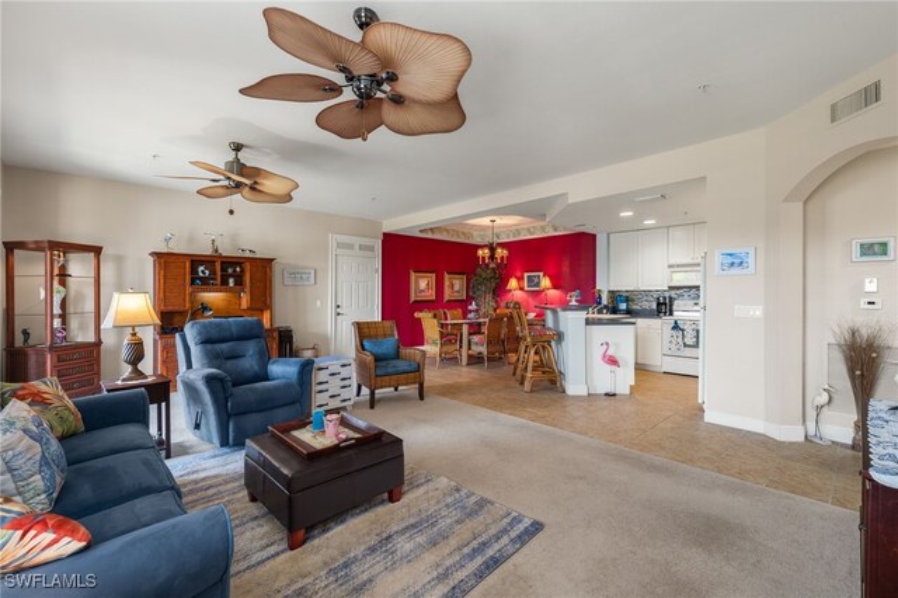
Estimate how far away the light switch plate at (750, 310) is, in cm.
347.1
